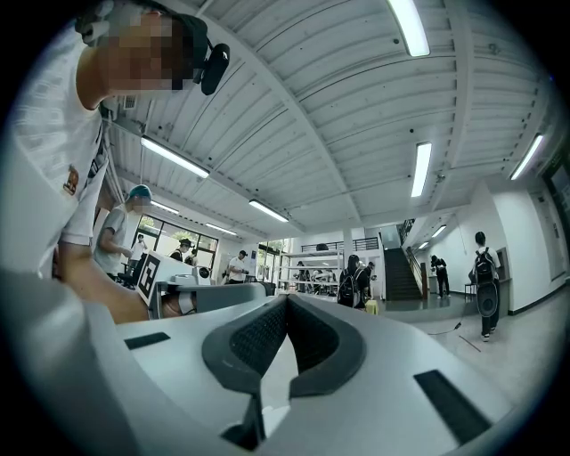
Quick one: how much further out is pixel (187,236) than pixel (210,159)? A rough figure will do. Answer in a sentence.
Depth-wise, pixel (187,236) exceeds pixel (210,159) by 3.0 m.
Quick one: how much further out is pixel (209,238) than pixel (265,201)? A rough figure will do. Answer in a sentence.
Depth-wise, pixel (209,238) exceeds pixel (265,201) by 2.4 m.
Quick one: how much further out is pixel (253,242) than pixel (313,114)? A rough figure will do. Answer in a sentence.
Depth-wise, pixel (253,242) exceeds pixel (313,114) by 4.4 m.
Pixel (209,238) and pixel (390,231): distance? A rough figure will do. Answer in a sentence.
Going straight from pixel (209,238) to pixel (390,231) covers 9.3 m.
I'd like the distance from the camera to pixel (390,231). A rough figure will do. Answer in a sentence.
Relative to the camera, pixel (390,231) sits at a depth of 6.3 m.
